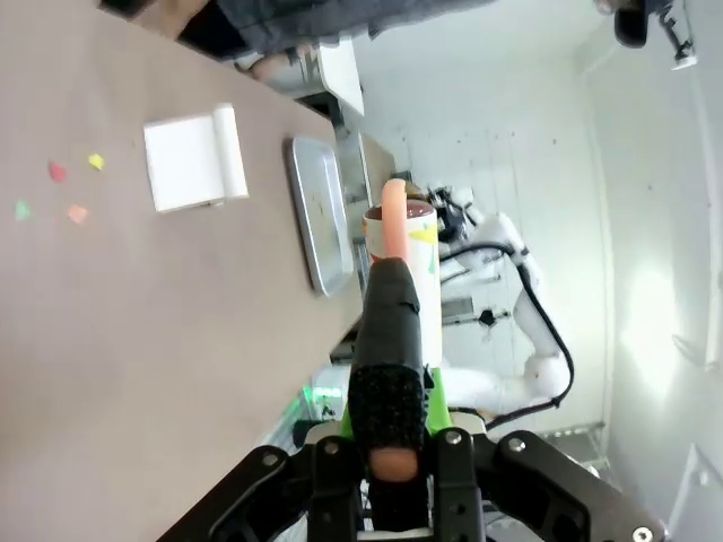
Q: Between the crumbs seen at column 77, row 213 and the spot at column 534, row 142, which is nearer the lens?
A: The crumbs seen at column 77, row 213
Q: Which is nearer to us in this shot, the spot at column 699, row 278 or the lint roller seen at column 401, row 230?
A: The lint roller seen at column 401, row 230
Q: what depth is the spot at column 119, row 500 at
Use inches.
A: Roughly 12.1 inches
